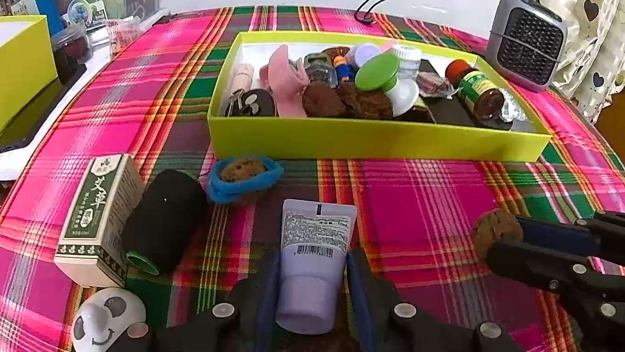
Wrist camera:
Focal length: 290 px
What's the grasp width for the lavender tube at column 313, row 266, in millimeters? 25 millimeters.
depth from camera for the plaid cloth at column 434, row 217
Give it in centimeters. 16.5 centimeters.
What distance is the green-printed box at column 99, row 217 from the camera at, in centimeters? 11.1 centimeters.
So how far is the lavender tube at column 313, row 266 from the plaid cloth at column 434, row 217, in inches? 3.7 inches.
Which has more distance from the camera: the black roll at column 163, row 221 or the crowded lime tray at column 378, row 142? The crowded lime tray.
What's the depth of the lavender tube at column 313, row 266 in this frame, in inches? 4.3 inches.
